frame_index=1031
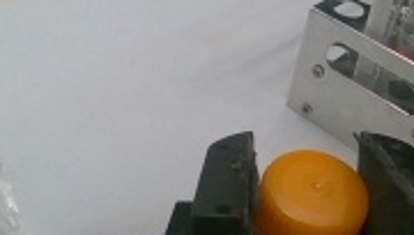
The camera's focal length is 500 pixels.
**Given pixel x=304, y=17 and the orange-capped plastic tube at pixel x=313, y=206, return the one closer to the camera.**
orange-capped plastic tube at pixel x=313, y=206

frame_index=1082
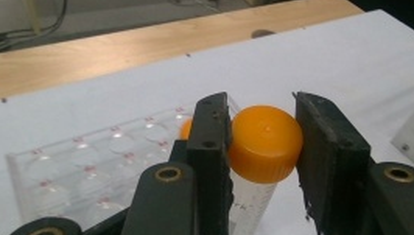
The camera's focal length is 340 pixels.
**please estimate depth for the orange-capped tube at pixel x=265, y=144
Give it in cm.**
8.8

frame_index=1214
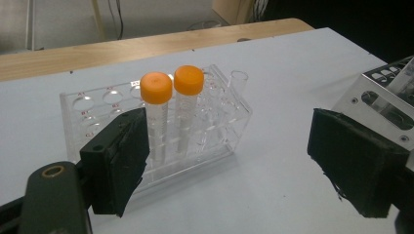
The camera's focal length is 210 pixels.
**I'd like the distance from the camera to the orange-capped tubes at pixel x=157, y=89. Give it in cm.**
13.4

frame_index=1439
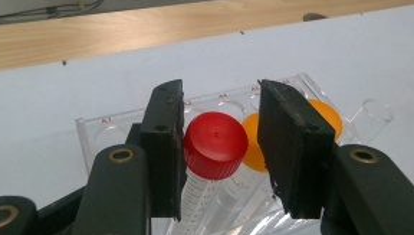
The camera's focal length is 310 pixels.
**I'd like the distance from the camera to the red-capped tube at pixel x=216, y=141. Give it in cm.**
9.1

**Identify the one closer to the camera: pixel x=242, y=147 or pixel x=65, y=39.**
pixel x=242, y=147

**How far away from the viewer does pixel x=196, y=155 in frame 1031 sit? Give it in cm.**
29.6

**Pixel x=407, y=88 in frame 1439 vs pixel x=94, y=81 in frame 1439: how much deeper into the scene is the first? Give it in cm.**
7.2

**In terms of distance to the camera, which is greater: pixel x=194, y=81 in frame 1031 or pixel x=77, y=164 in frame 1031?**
pixel x=194, y=81 in frame 1031

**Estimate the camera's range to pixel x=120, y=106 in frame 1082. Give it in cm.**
34.4

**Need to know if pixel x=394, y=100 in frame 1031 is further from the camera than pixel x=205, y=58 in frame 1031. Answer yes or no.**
No.

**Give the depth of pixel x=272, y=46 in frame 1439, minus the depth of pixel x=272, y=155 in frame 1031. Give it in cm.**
5.8

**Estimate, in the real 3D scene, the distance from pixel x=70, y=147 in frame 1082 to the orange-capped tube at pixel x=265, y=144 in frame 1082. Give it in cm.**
16.5

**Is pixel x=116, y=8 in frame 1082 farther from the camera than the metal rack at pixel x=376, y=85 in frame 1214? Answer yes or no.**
Yes.

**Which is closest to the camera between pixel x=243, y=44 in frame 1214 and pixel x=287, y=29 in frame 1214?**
pixel x=243, y=44 in frame 1214

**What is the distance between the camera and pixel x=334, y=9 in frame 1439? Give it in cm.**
48.6

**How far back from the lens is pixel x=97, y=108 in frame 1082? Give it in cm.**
33.9

